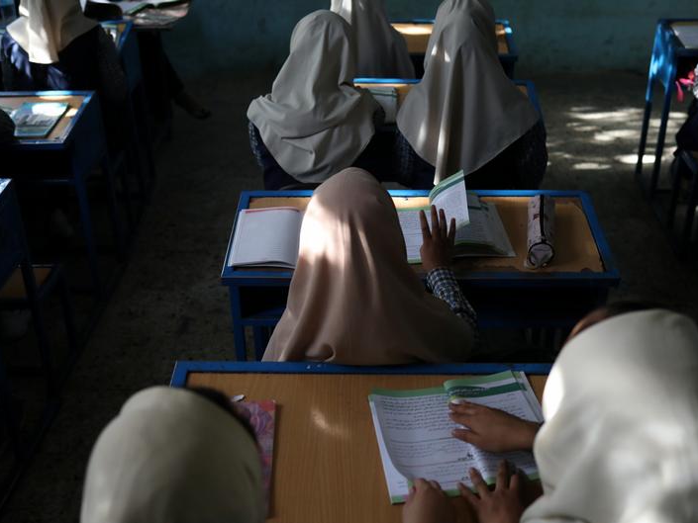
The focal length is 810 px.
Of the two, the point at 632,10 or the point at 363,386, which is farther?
the point at 632,10

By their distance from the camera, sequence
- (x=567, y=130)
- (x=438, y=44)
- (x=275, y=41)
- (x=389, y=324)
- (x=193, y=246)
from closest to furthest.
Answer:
(x=389, y=324) → (x=438, y=44) → (x=193, y=246) → (x=567, y=130) → (x=275, y=41)

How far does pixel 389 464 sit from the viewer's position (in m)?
1.65

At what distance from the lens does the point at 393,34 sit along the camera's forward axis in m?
4.00

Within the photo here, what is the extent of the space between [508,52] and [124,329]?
2317 mm

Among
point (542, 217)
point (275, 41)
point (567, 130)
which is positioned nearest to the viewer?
point (542, 217)

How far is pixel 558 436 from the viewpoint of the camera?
120cm

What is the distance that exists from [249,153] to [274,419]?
3388mm

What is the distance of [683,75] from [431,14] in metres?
2.33

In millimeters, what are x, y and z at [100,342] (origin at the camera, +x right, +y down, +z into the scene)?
(-1040, 340, 3377)

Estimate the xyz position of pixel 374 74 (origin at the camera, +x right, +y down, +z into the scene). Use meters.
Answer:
(0.13, -0.94, 4.05)

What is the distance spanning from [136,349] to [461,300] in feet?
5.52

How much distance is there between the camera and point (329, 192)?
1883mm

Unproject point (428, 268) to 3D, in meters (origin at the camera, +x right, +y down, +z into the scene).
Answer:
(0.23, 0.02, 2.30)

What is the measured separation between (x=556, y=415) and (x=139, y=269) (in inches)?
118

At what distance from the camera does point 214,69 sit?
6236mm

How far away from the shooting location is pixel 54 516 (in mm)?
2560

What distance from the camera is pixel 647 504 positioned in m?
1.09

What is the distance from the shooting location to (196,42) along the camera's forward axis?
6.15m

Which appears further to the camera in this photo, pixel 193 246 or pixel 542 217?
pixel 193 246

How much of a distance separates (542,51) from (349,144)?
3.57 meters

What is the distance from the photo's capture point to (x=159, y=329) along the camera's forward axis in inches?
136

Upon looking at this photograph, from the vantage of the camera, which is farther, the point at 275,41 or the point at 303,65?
the point at 275,41
